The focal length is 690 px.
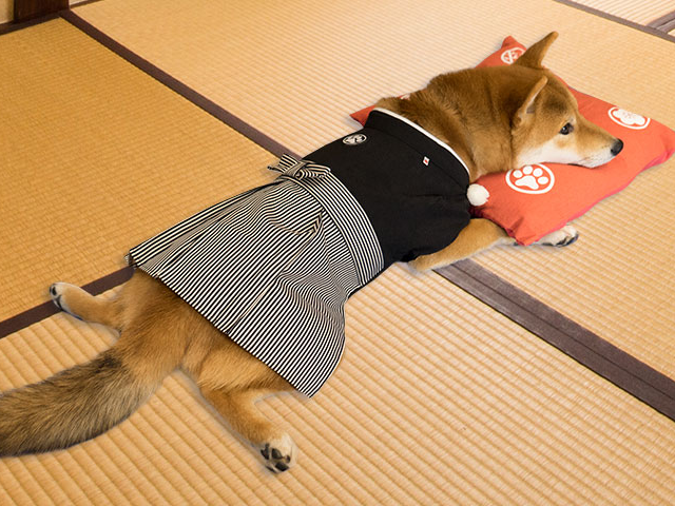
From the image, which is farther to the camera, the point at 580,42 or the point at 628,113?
the point at 580,42

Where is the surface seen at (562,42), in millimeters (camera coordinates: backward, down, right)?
(-2918, -886, 947)

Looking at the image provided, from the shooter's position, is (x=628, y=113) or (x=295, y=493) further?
(x=628, y=113)

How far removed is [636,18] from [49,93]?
2.54 metres

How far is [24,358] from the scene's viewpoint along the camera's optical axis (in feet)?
5.25

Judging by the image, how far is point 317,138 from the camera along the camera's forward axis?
2.33m

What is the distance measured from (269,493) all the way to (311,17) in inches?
89.1

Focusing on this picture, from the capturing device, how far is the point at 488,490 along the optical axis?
1456mm

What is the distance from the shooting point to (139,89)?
2502mm

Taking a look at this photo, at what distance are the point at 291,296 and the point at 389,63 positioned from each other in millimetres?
1599

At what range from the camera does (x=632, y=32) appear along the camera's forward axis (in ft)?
9.93

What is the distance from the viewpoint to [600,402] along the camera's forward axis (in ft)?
5.37

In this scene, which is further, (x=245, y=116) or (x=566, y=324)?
(x=245, y=116)

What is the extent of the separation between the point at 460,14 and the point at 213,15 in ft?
3.63

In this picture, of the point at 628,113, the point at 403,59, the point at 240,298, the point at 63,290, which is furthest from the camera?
the point at 403,59

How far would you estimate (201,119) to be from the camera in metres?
2.39

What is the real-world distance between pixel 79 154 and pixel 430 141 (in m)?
1.15

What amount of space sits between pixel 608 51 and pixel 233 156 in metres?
1.68

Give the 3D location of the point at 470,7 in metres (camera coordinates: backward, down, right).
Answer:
(-3.18, -1.13, 0.61)

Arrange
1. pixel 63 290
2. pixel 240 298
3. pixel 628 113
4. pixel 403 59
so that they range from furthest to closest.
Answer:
1. pixel 403 59
2. pixel 628 113
3. pixel 63 290
4. pixel 240 298

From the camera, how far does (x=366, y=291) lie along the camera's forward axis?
1.86 metres

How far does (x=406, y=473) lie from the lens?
1472 mm

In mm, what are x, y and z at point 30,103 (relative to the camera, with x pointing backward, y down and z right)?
(-2370, -518, -1067)
